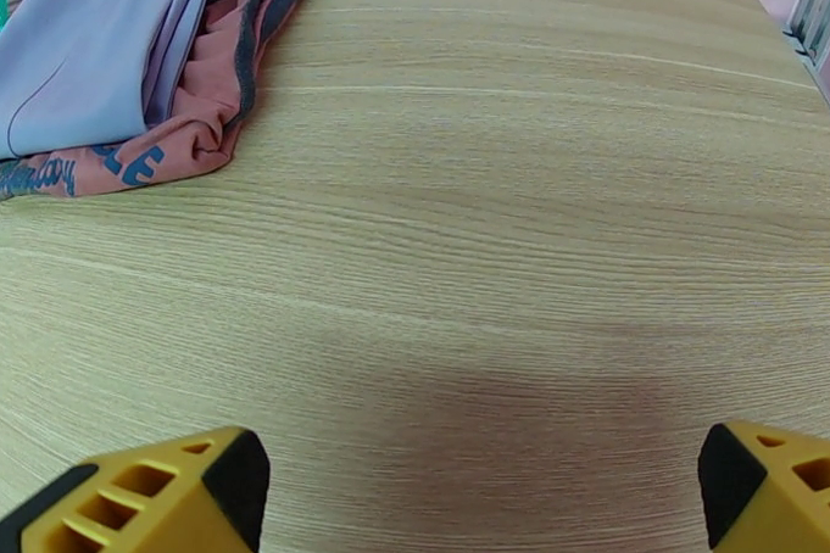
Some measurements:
How should I move, left or right, to get my gripper in line with the cloth near [194, 141]? Left
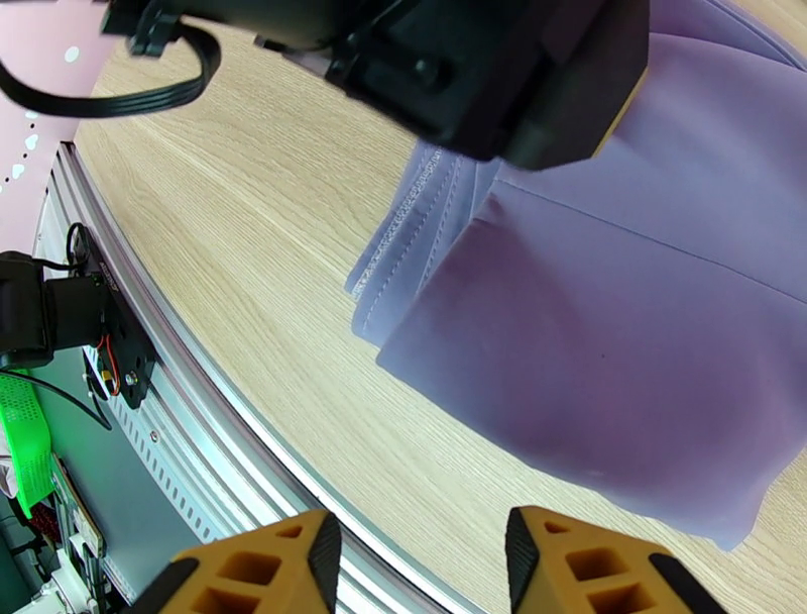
How should I move, left or right, to get my gripper in line with the cloth near [609, 320]? Right
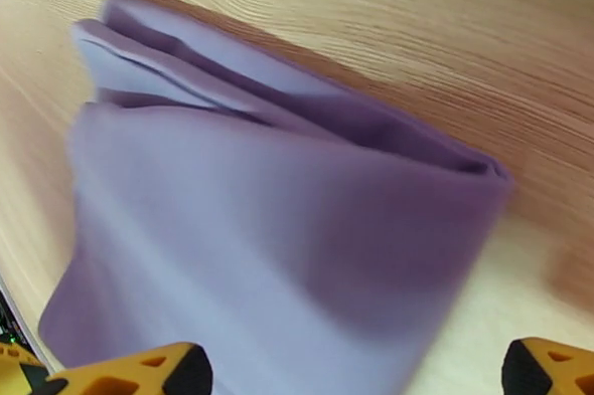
How should I move, left or right, to get my gripper in line with the cloth near [302, 286]? Left
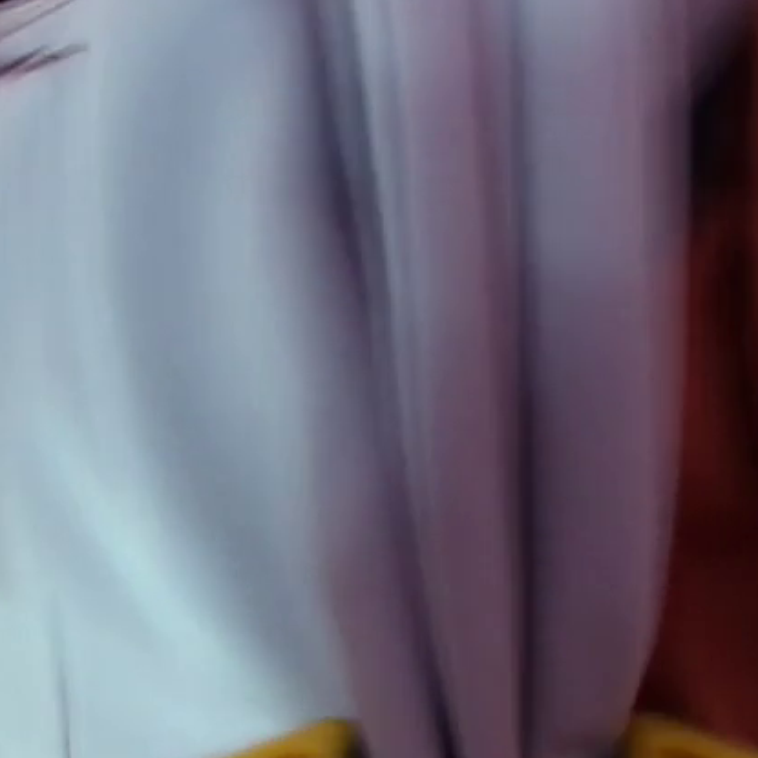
How should I move, left or right, to get my gripper in line with the cloth near [229, 294]? Left
